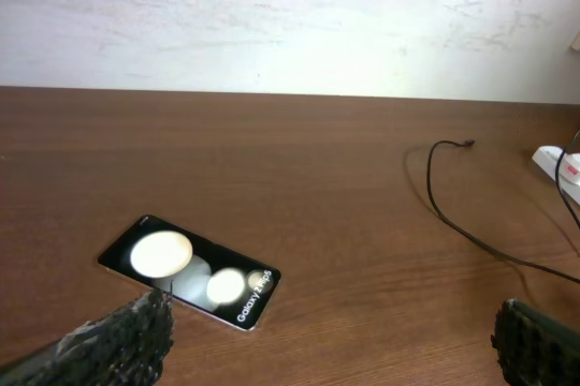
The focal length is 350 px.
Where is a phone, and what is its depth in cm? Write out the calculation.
Location: (163, 256)
Opposite edges: (176, 298), (203, 238)
Apparent size = sqrt((203 - 176)^2 + (298 - 238)^2) = 66 px
Physical size: about 6.8 cm
Distance = focal length * physical size / apparent size = 350 * 6.8 / 66 = 36.1 cm
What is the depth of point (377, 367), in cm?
32.0
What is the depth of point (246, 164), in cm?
48.0
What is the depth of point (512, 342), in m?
0.090
